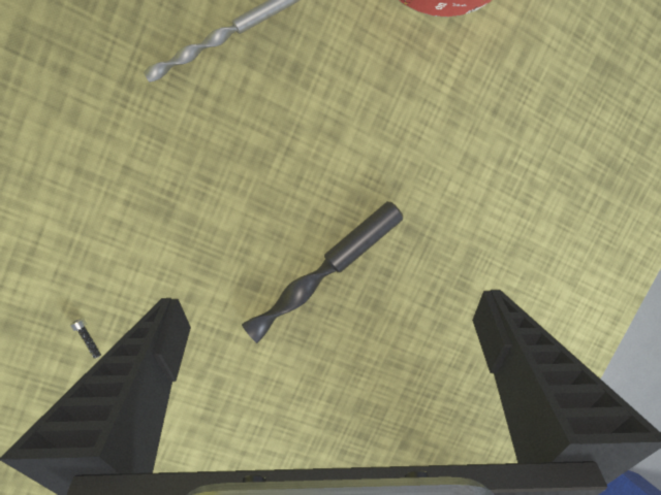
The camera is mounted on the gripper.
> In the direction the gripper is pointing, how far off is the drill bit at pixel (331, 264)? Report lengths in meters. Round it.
approximately 0.05 meters
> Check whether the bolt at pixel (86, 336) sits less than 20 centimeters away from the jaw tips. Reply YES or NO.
YES
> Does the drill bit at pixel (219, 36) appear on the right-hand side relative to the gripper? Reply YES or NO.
NO
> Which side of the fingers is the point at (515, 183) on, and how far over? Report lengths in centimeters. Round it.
10 centimeters right
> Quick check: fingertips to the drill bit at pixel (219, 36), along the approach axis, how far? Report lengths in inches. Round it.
approximately 4 inches
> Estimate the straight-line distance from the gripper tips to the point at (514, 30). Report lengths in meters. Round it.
approximately 0.17 meters
